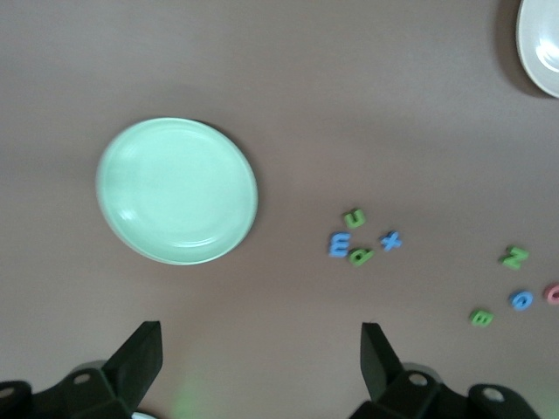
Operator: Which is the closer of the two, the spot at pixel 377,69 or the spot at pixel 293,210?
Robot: spot at pixel 377,69
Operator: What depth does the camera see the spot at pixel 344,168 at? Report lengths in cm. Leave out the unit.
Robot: 46.0
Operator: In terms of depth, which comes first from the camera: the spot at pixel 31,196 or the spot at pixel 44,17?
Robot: spot at pixel 44,17
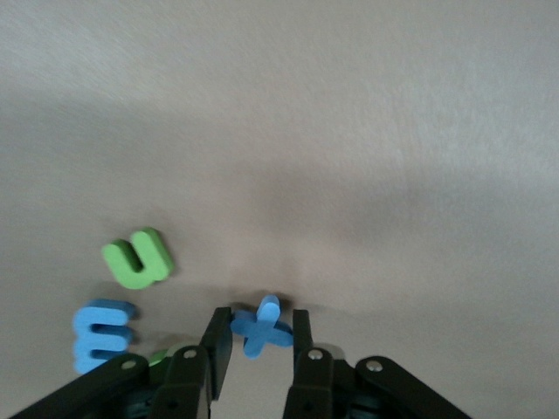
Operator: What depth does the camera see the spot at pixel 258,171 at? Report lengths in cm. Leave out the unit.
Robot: 14.8
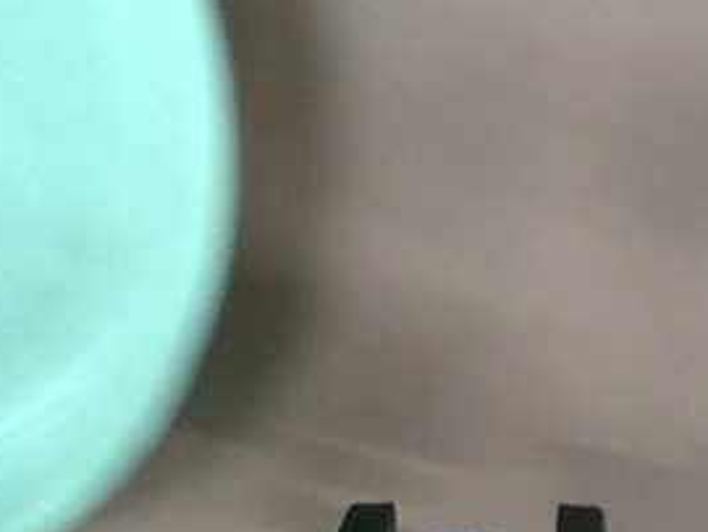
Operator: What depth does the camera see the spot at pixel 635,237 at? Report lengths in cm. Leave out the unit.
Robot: 18.5
